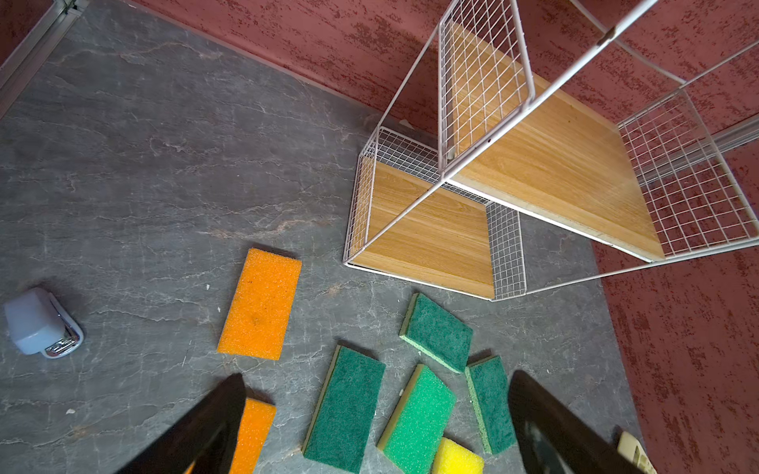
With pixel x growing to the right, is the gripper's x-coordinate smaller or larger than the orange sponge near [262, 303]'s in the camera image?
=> larger
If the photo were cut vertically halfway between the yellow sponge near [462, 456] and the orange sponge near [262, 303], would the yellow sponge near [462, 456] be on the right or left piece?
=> right
